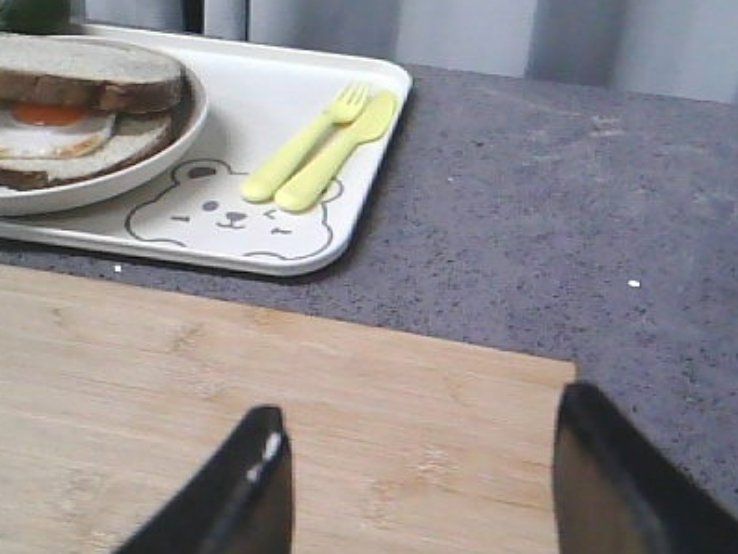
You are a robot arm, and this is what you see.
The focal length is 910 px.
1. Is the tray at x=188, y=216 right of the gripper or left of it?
My answer: left.
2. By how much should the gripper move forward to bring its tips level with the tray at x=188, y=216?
Around 0.379 m forward.
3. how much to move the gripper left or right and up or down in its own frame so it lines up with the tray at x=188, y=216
Go 0.131 m left and 0.110 m down.
